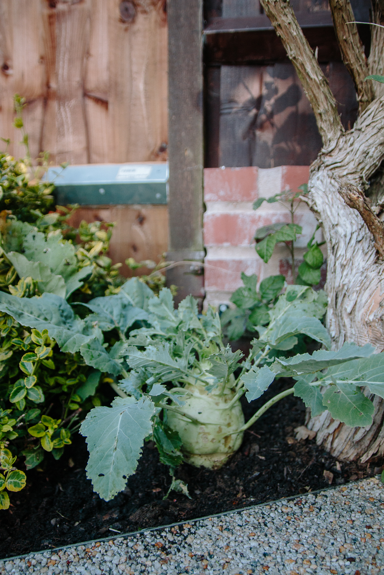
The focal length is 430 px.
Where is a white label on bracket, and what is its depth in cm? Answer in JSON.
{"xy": [133, 172], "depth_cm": 84.7}
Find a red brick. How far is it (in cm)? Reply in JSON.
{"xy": [236, 226], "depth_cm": 76.9}
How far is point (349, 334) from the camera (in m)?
0.566
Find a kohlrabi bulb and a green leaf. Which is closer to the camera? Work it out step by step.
Kohlrabi bulb: pixel (211, 426), depth ≈ 56.2 cm
Green leaf: pixel (116, 442), depth ≈ 46.1 cm
Compare the depths: 46.1 < 56.2
Answer: green leaf
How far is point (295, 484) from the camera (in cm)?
55.0
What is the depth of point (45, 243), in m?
0.661
